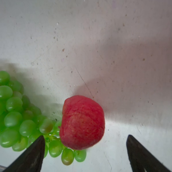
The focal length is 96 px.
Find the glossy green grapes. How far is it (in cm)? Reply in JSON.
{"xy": [4, 113], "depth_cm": 12.1}
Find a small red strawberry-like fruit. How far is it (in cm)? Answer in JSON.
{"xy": [82, 122], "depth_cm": 9.1}
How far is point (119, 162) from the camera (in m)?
0.145
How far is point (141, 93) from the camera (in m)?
0.120
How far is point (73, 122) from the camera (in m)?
0.091
